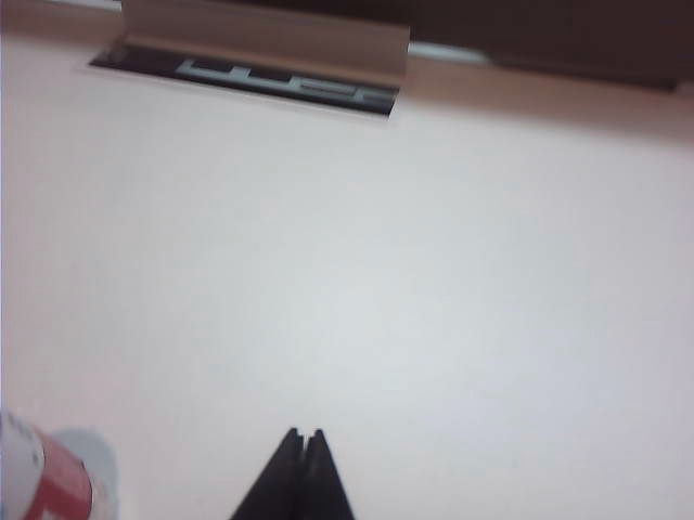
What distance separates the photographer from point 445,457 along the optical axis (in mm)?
302

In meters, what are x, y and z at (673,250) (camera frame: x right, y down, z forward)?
(0.272, -0.007, 0.420)

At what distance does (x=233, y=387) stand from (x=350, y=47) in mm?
437

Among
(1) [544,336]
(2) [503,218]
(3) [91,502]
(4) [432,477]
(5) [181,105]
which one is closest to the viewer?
(3) [91,502]

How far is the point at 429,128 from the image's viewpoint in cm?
53.8

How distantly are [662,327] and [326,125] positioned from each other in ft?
1.211

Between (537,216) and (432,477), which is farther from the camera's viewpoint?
(537,216)

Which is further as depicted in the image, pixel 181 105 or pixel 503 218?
pixel 181 105

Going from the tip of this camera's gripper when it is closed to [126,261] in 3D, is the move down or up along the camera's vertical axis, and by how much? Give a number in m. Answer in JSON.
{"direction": "up", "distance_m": 0.035}

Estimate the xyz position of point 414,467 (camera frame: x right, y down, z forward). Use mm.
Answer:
(37, 126, 299)

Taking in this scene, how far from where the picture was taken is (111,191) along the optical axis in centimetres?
47.1

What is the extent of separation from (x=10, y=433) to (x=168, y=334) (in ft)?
0.548

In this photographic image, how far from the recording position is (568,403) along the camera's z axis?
1.069 ft

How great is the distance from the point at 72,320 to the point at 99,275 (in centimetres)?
4.4

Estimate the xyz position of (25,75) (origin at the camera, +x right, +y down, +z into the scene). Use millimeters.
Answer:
(-405, -227, 610)

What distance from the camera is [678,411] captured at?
322 mm

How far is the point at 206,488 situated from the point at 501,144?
16.47 inches

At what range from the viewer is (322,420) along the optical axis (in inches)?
12.54

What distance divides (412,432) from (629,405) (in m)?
0.145

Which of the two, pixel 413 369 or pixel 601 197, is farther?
pixel 601 197

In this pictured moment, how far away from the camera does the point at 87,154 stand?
0.507 metres

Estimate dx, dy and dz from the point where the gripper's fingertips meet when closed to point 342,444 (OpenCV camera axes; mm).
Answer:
(2, 79, 212)

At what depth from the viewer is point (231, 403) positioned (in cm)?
32.7

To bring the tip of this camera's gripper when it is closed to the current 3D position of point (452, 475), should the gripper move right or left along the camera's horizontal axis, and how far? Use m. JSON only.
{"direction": "right", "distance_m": 0.068}

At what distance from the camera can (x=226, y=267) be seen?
0.408 m

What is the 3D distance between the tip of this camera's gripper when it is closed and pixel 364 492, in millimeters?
218

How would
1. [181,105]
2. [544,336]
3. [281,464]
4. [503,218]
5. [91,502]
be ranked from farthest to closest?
[181,105]
[503,218]
[544,336]
[91,502]
[281,464]
